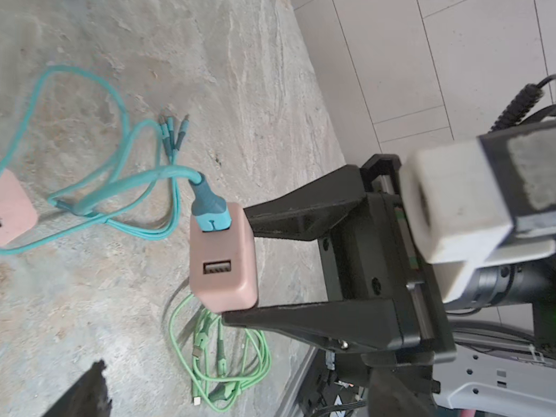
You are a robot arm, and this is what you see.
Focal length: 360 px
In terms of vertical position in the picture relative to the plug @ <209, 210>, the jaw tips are further down.
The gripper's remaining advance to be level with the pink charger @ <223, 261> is 6.0 centimeters.
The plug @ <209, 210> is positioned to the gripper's left.
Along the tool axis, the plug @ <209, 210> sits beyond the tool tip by 6.7 centimeters.
